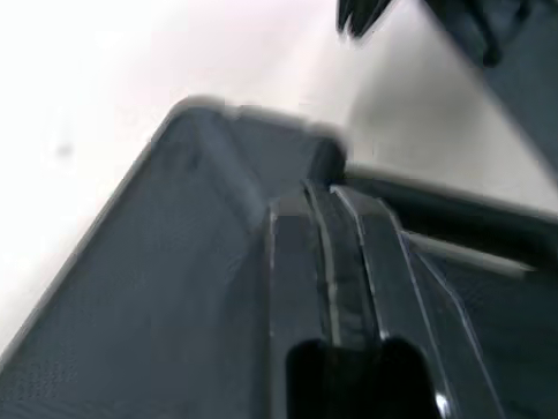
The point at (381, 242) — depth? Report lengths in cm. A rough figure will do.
Approximately 7 centimetres

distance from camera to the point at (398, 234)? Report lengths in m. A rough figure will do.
Approximately 0.07 metres

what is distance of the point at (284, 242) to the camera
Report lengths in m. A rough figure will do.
Approximately 0.07 metres

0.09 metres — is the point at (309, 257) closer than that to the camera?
Yes

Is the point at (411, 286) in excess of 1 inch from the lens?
Yes

